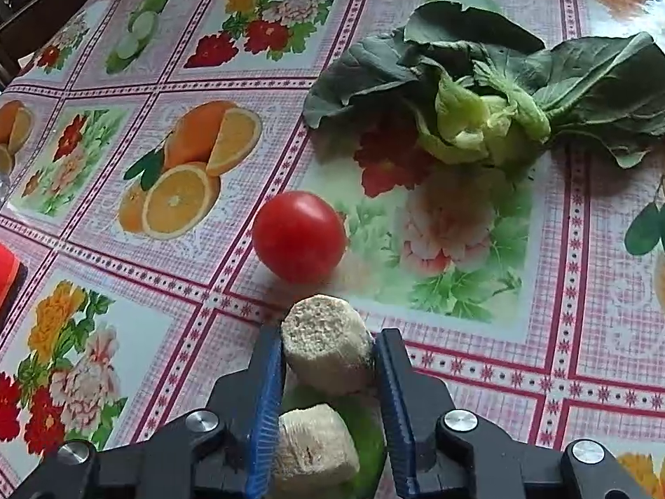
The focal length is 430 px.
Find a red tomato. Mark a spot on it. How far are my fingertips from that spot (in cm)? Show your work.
Where the fingertips would meet: pixel (330, 346), depth ≈ 12.9 cm
Red tomato: pixel (299, 237), depth ≈ 13.3 cm
Ahead = object depth - fingertip depth = 13.3 - 12.9 = 0.4 cm
Right of the fingertips ≈ -0.9 cm
Down from the fingertips ≈ -3.4 cm
Straight-line distance = √(ahead² + right² + down²) = √(0.4² + (-0.9)² + (-3.4)²) = 3.5 cm
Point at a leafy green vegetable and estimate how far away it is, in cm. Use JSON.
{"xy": [498, 95], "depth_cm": 14.5}
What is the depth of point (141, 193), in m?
0.213
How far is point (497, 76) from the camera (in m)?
0.159
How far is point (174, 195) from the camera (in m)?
0.204
